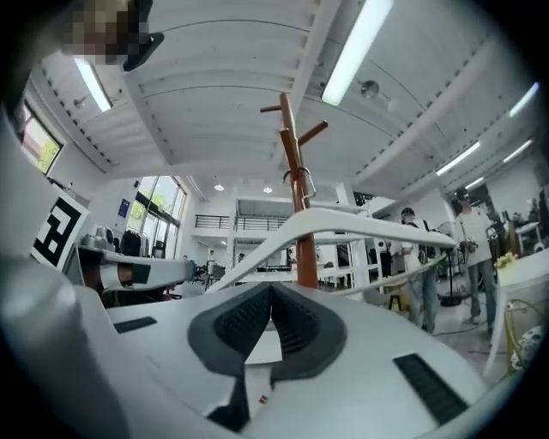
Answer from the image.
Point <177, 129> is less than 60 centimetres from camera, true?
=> nope
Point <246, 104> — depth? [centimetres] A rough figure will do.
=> It's roughly 129 centimetres from the lens.
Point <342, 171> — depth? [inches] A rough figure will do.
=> About 100 inches.
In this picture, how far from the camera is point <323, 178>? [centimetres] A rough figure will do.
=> Somewhere near 248 centimetres.
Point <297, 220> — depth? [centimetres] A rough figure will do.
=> About 20 centimetres.
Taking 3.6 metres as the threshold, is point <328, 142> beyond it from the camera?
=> nope
